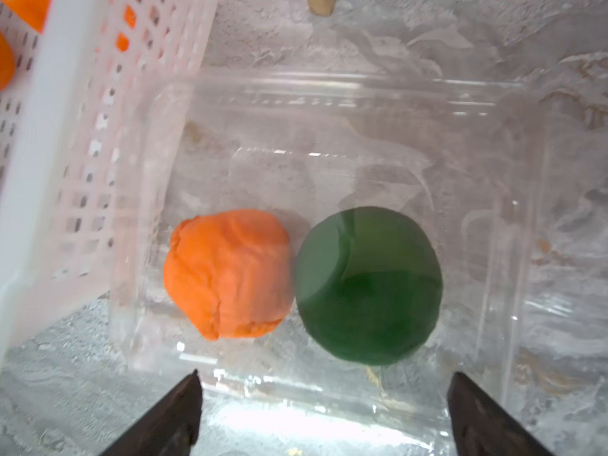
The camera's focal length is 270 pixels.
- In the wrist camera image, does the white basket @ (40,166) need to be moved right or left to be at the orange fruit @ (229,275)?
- right
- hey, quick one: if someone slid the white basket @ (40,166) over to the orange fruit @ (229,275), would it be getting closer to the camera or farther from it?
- farther
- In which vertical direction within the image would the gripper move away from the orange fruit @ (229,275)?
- down
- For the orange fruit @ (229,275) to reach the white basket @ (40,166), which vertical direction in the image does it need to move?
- up
